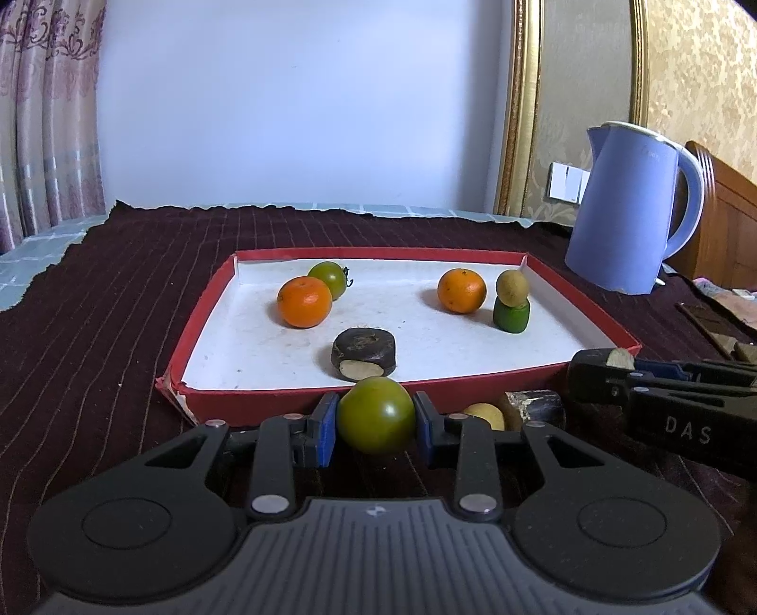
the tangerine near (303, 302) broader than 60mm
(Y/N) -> N.
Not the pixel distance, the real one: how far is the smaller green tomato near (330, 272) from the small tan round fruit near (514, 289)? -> ~152mm.
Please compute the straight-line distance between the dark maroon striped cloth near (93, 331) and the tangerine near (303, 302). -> ~197mm.
